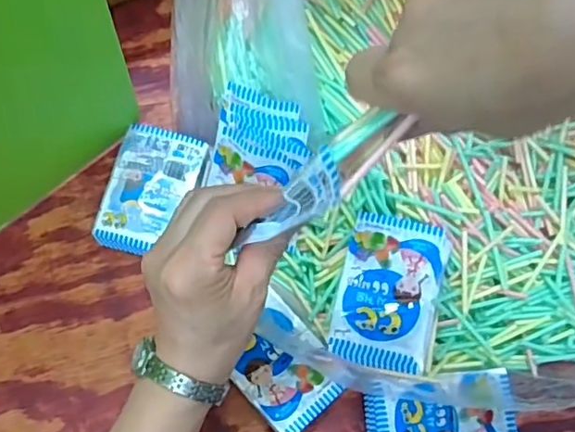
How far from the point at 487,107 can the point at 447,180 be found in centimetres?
28.8

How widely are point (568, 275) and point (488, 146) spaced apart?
120 mm

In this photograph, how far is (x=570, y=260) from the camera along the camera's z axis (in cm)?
49.1

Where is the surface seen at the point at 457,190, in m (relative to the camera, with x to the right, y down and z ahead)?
(0.131, -0.018, 0.485)

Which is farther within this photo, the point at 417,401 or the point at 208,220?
the point at 417,401

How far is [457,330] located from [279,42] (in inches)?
10.10

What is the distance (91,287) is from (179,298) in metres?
0.219

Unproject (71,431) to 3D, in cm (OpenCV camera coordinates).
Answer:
(-17.3, 17.2, 45.1)

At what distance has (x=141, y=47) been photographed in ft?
1.867

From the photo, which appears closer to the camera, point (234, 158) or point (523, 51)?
point (523, 51)

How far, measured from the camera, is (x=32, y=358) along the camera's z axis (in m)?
0.465

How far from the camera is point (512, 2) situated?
191 mm

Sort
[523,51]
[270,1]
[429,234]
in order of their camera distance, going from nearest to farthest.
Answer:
1. [523,51]
2. [270,1]
3. [429,234]

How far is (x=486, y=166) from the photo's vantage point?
0.484 metres

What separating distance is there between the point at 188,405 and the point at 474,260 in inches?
10.32

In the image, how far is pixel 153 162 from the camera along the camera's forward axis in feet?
1.643

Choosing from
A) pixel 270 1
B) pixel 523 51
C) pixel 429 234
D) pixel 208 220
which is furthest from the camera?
pixel 429 234

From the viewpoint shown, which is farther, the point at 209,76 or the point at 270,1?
the point at 209,76

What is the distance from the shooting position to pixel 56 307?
479mm

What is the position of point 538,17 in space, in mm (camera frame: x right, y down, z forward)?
(71, -56, 185)

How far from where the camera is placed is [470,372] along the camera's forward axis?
46.3 cm

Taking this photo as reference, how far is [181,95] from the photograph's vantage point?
50.7cm

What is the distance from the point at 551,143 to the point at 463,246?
0.111 m
